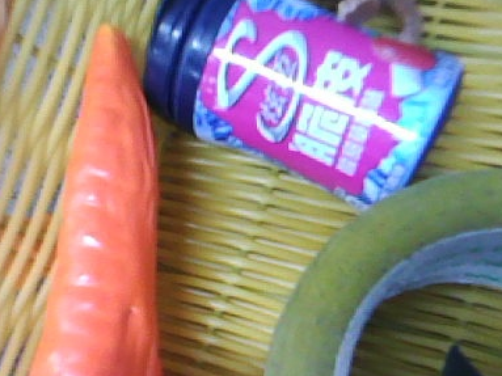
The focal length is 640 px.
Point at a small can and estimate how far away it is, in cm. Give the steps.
Position in the image: (254, 67)
Edge pixels: (154, 25), (432, 142)
Apparent size = √((432 − 154)² + (142 − 25)²) = 302 px
True size ≈ 8.1 cm
Depth = focal length × true size / apparent size = 640 × 8.1 / 302 = 17.2 cm
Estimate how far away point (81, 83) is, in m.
0.186
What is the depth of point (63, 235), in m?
0.169
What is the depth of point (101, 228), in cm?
16.5
